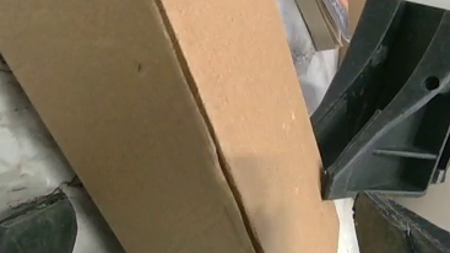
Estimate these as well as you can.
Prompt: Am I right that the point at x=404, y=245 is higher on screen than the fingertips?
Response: No

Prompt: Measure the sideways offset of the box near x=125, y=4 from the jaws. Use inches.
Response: Left by 0.7 in

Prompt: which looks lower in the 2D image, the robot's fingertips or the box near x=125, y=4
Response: The robot's fingertips

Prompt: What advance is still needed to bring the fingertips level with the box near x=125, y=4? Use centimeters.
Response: 1.1 cm

